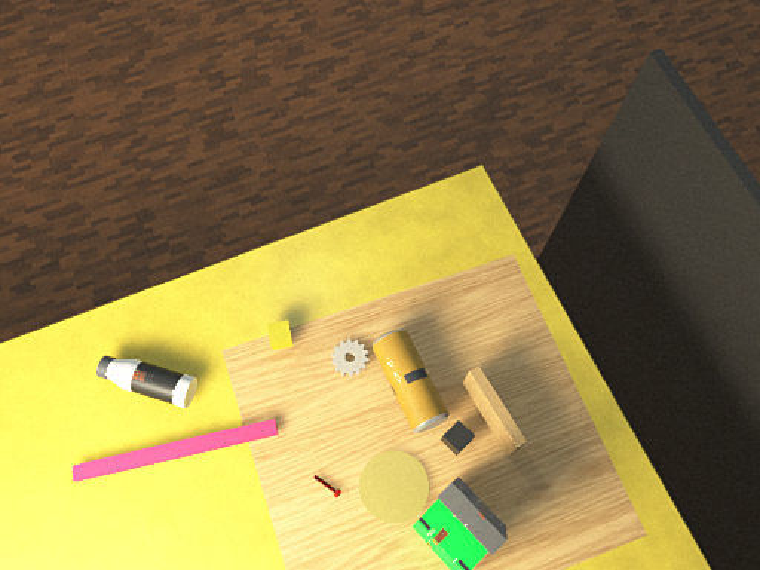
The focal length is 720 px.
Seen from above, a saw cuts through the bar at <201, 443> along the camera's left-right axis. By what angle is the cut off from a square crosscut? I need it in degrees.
73 degrees
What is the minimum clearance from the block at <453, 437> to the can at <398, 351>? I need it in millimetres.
11 mm
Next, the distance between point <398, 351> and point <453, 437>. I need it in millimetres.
132 mm
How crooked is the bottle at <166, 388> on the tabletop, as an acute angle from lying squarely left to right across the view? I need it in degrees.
16 degrees
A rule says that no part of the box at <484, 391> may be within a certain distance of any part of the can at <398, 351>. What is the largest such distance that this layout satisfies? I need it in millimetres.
42 mm
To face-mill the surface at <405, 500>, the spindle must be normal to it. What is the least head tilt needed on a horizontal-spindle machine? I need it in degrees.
90 degrees
